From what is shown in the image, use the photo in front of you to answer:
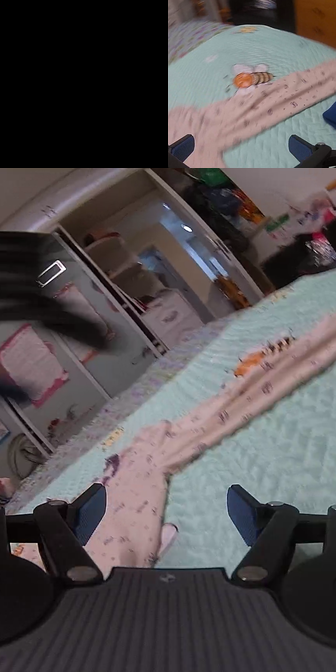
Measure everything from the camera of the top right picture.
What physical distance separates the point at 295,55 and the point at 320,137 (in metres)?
0.284

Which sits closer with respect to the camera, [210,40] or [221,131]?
[221,131]

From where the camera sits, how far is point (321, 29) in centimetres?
100.1

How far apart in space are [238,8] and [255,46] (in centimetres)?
109.2

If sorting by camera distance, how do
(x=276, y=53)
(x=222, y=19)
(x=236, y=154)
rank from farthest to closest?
1. (x=222, y=19)
2. (x=276, y=53)
3. (x=236, y=154)

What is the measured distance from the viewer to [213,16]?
236.1cm

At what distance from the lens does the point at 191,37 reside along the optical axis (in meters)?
0.825

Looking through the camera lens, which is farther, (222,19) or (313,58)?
(222,19)

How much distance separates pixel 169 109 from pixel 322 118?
0.398 meters

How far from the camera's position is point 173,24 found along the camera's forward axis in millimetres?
1811

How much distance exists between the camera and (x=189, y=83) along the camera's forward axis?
0.468 meters

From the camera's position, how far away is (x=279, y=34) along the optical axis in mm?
599

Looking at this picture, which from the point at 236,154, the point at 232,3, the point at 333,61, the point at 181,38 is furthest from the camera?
the point at 232,3

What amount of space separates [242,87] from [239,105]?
6.5 centimetres

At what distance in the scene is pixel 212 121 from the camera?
0.325 metres

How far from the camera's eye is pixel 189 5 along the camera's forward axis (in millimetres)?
3628

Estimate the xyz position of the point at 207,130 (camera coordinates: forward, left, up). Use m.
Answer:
(0.307, 0.096, -0.101)

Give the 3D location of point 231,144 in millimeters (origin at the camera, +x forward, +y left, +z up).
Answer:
(277, 39, -117)

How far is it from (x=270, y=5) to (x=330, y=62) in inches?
45.44

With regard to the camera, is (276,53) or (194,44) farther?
(194,44)

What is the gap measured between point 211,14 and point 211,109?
2.520 meters

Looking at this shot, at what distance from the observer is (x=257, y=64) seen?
0.467 m

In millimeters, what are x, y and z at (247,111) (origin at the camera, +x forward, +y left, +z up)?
(331, 9, -61)
